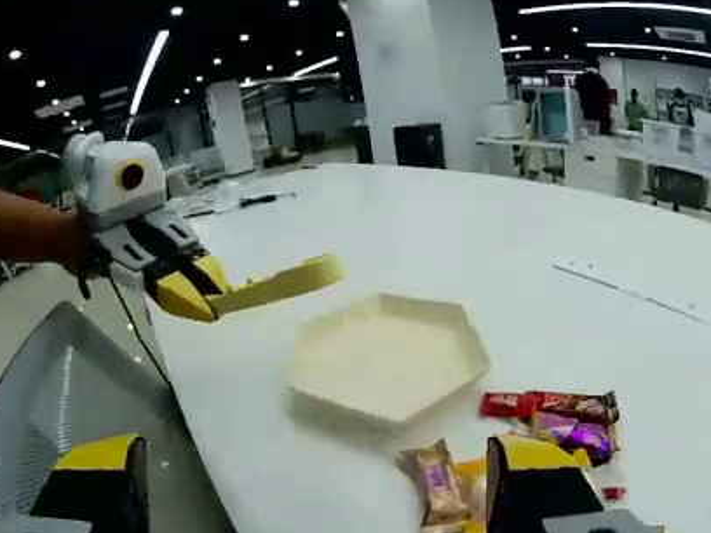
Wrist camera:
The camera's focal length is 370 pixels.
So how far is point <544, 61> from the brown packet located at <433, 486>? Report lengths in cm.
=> Approximately 689cm.
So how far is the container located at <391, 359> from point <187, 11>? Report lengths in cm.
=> Approximately 449cm.
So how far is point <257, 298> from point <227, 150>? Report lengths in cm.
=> Approximately 615cm.
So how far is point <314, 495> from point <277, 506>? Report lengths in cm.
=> Approximately 3cm.
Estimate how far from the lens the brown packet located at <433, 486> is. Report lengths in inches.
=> Approximately 9in.
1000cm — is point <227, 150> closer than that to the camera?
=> Yes.
